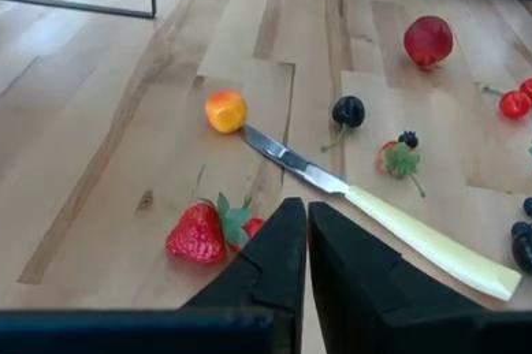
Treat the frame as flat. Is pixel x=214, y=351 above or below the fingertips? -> below
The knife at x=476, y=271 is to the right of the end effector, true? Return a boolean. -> true
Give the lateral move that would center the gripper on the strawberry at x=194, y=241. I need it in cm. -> left: 4.9 cm
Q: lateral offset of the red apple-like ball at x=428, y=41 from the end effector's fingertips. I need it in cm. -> right: 14.6 cm
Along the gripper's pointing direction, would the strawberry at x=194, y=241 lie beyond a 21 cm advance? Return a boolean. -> false
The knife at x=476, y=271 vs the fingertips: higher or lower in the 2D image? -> lower
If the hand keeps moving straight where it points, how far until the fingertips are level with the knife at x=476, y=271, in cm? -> about 11.0 cm
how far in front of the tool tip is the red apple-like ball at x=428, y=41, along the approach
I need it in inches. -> about 13.4 in
